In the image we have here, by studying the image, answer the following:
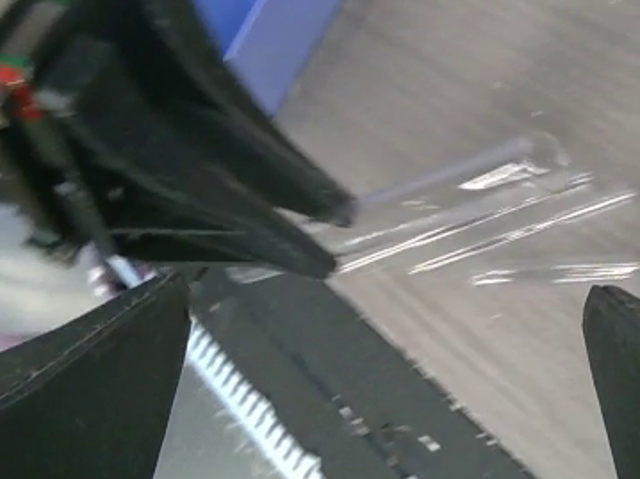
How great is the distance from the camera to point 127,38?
0.215 metres

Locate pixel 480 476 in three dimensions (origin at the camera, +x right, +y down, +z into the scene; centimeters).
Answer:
(9.5, 14.0, 41.1)

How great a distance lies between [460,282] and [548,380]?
8.0 cm

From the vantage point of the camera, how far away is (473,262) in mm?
426

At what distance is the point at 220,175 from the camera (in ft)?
0.751

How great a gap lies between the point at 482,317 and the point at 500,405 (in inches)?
2.05

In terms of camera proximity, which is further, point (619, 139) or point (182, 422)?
point (182, 422)

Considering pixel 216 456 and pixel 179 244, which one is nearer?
pixel 179 244

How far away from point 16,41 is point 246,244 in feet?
0.326

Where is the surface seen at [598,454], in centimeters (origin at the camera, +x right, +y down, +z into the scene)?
(15.1, 11.7, 36.9)

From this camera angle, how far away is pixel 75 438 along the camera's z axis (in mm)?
103

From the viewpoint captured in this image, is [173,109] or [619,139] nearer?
[173,109]

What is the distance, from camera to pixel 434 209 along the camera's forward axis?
0.447 metres

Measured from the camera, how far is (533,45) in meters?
0.413

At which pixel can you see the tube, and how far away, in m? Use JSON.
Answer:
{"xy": [448, 177], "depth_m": 0.443}

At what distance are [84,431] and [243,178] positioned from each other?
15.9cm

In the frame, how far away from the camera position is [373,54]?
49.0 centimetres

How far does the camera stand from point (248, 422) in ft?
1.730
